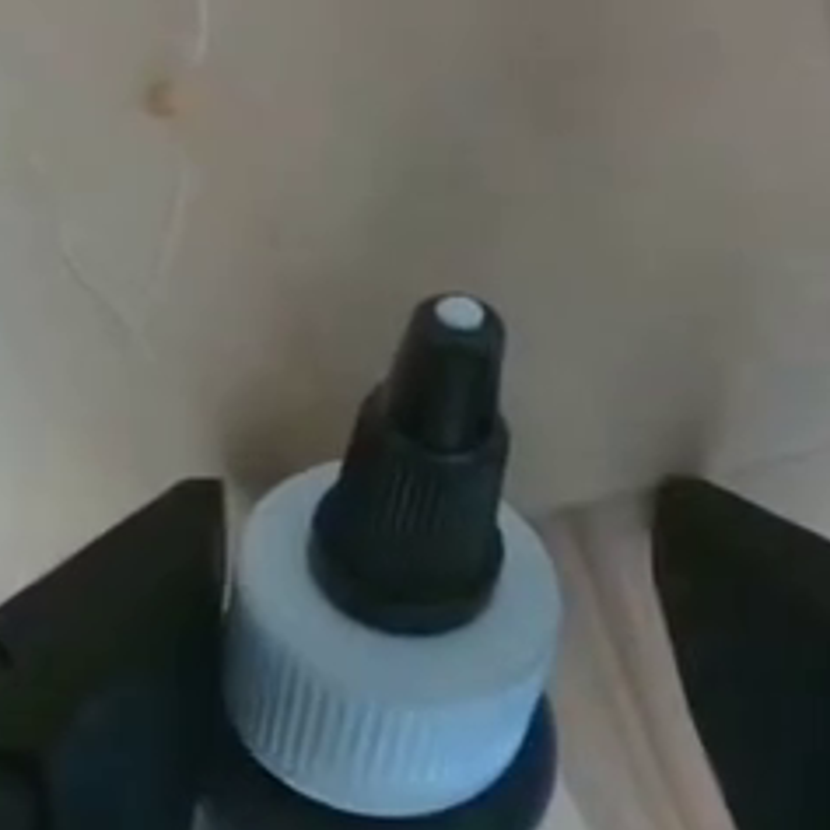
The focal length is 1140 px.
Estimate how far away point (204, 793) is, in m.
0.090
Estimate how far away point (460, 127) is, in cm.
8.8
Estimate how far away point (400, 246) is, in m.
0.095
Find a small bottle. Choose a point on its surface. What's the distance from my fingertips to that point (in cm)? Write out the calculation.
Where the fingertips would meet: at (447, 519), depth ≈ 10.9 cm
Small bottle: at (383, 772), depth ≈ 8.2 cm
Forward = object depth - fingertip depth = 8.2 - 10.9 = -2.7 cm
Right of the fingertips ≈ -0.7 cm
Down from the fingertips ≈ 1.4 cm
Distance = √(forward² + right² + down²) = √((-2.7)² + (-0.7)² + 1.4²) = 3.1 cm
